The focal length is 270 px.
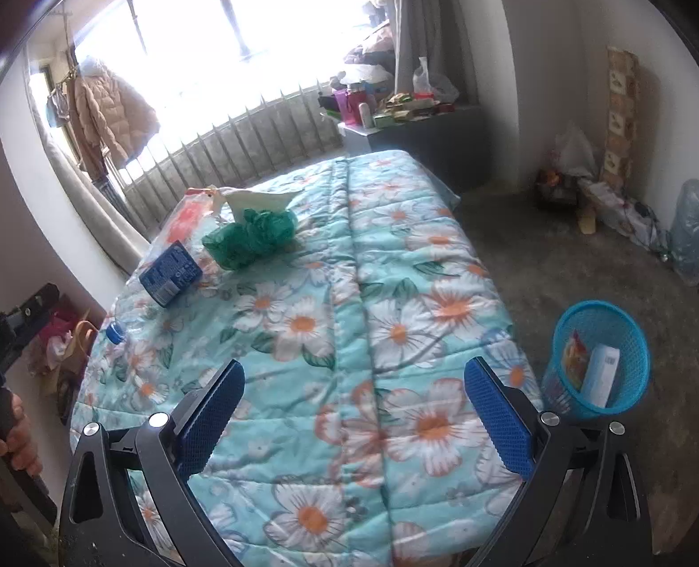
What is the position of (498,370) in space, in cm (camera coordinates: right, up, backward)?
(10.6, -6.2, -16.7)

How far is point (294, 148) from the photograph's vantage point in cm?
207.8

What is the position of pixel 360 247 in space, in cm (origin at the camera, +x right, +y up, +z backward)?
(1.2, 3.9, -29.6)

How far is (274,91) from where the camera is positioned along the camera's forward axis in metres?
1.717

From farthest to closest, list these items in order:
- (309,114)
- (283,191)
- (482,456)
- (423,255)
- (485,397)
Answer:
(309,114), (283,191), (423,255), (482,456), (485,397)

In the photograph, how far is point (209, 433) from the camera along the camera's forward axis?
0.072m

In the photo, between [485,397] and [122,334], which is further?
[122,334]

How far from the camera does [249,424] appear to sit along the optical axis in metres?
0.181

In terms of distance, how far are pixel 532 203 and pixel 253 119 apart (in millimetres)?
2035

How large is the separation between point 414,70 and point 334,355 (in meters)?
1.336

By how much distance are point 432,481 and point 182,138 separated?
8.239 ft

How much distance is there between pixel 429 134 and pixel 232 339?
1020 millimetres

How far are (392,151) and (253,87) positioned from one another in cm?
191.2

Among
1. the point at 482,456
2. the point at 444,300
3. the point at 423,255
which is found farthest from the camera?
the point at 423,255

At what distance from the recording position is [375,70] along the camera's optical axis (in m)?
1.156

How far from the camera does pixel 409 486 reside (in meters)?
0.131

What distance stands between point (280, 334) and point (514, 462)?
20.6cm

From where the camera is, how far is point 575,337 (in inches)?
17.36

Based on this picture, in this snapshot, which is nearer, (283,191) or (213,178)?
(283,191)

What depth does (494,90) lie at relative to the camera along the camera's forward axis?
0.870m

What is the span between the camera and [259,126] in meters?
1.875

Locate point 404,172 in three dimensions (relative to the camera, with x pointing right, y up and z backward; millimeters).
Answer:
(87, 175, -401)

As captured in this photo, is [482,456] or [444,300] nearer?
[482,456]
